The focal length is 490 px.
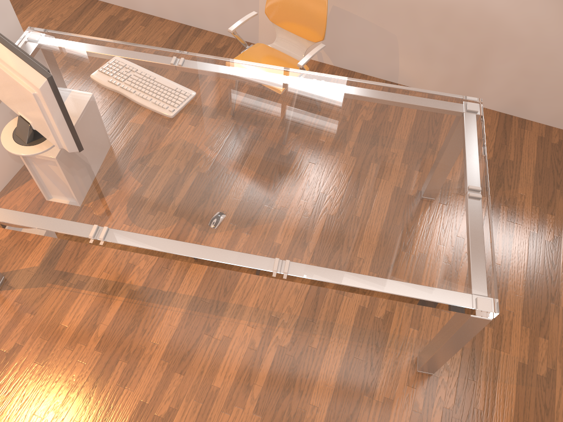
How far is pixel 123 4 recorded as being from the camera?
12.3 feet

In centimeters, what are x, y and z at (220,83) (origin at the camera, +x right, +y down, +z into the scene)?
(-28, -59, 226)

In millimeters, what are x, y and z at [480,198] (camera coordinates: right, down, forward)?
(797, -50, 1956)

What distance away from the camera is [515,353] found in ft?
7.80

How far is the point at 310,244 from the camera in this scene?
1.80m

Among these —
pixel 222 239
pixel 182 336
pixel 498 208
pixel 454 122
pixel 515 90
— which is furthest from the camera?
pixel 515 90

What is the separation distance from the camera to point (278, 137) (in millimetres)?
2089

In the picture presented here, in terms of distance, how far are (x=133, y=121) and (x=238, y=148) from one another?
0.48 m

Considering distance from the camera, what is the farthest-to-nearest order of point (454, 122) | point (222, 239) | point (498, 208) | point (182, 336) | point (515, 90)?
point (515, 90) → point (498, 208) → point (182, 336) → point (454, 122) → point (222, 239)

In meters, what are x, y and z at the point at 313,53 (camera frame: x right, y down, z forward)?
(0.17, -0.84, 2.61)

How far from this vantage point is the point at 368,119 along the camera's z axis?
2.18m

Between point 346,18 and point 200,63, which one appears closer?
point 200,63

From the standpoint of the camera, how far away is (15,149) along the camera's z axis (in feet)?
6.44

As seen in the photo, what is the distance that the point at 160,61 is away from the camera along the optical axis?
2.32 m

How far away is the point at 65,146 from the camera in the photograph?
6.19 feet

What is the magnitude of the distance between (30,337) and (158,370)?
63 centimetres

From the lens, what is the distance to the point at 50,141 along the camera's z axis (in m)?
1.92

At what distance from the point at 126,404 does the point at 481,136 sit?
77.4 inches

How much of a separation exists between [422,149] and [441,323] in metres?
0.93

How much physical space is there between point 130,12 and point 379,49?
1928 millimetres

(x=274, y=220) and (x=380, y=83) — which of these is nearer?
(x=274, y=220)

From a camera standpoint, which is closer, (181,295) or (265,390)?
(265,390)

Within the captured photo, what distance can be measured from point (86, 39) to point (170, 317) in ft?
4.68
